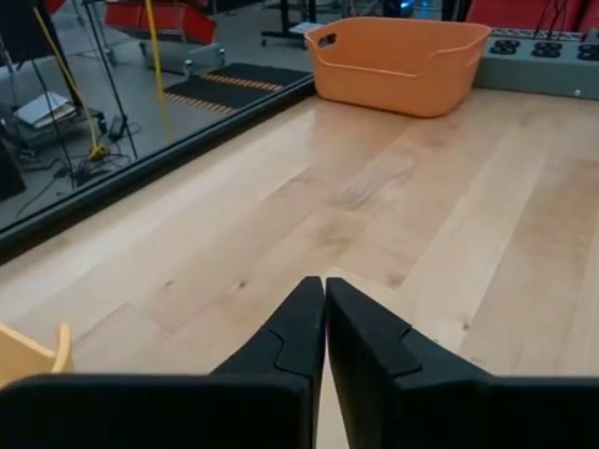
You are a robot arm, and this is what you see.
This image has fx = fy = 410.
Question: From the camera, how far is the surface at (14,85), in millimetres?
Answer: Roughly 2761 millimetres from the viewpoint.

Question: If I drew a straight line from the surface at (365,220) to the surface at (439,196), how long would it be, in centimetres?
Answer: Best guess: 7.3 centimetres.

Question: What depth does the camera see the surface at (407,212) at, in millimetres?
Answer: Estimated at 324 millimetres.

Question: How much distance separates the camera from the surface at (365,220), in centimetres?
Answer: About 31.7 centimetres.

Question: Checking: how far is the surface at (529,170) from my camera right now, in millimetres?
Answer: Estimated at 366 millimetres.

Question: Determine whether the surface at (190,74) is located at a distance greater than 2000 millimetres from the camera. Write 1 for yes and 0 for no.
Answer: 1

